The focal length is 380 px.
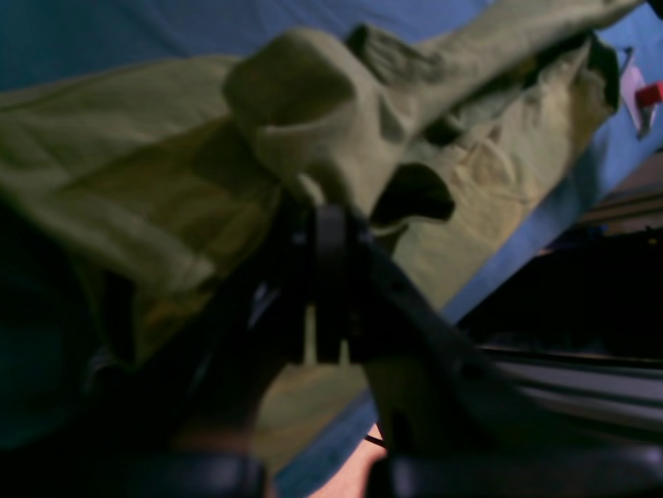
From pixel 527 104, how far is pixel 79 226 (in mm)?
367

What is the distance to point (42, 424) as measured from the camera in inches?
5.39

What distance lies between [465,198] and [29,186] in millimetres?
254

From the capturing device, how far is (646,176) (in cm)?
73.2

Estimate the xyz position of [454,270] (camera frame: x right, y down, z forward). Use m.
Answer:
(0.084, 0.014, 0.258)

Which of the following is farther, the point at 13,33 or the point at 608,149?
the point at 608,149

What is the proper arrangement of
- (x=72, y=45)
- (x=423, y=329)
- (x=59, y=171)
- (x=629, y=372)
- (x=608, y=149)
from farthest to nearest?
(x=608, y=149)
(x=629, y=372)
(x=72, y=45)
(x=59, y=171)
(x=423, y=329)

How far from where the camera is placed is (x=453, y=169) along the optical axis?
27.2cm

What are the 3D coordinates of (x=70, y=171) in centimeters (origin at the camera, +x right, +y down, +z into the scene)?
(-8.9, -2.7, 12.7)

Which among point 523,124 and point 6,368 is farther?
point 523,124

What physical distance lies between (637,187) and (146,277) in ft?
3.02

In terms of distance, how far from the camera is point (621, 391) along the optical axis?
25.2cm

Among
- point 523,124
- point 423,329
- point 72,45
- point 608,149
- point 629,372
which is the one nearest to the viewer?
point 423,329

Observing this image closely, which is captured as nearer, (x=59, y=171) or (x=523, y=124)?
(x=59, y=171)

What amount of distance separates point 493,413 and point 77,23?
0.21 metres

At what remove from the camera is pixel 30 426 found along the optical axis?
0.13m

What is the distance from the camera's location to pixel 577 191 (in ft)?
1.31

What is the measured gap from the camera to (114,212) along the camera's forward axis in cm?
12.9

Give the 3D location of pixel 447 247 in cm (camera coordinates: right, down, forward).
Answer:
(7.9, -0.1, 25.9)

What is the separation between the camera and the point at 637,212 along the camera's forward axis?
76.5 cm

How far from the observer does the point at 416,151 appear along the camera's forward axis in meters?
0.26

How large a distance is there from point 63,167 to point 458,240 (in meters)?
0.23

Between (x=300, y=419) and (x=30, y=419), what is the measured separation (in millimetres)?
108
